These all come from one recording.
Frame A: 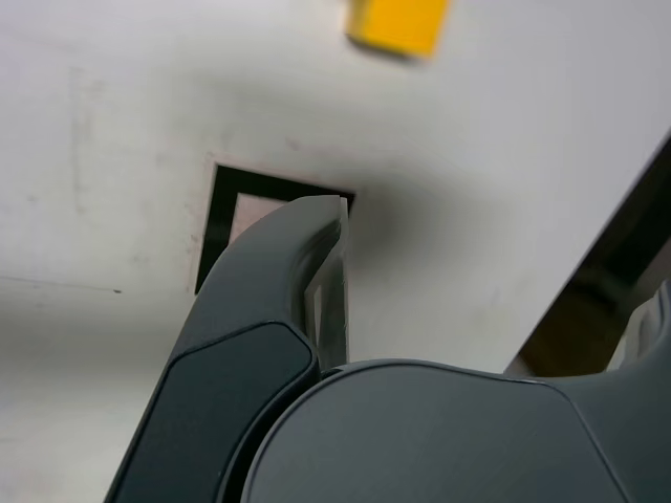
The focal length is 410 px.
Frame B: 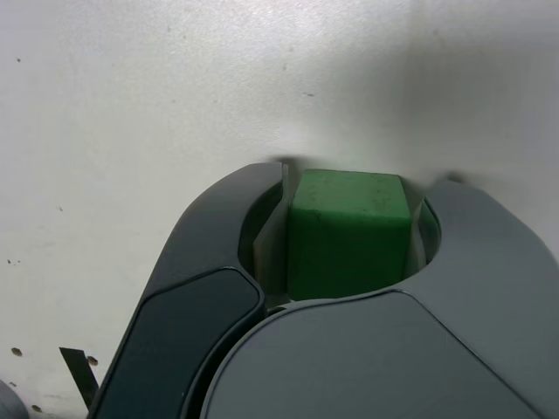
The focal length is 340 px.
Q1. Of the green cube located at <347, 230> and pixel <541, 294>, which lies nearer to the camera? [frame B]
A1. Pixel <541, 294>.

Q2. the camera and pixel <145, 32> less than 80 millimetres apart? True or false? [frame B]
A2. False.

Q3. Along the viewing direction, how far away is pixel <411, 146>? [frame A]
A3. 282 millimetres.

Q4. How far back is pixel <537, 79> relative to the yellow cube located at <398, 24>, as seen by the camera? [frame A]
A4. 66 millimetres.

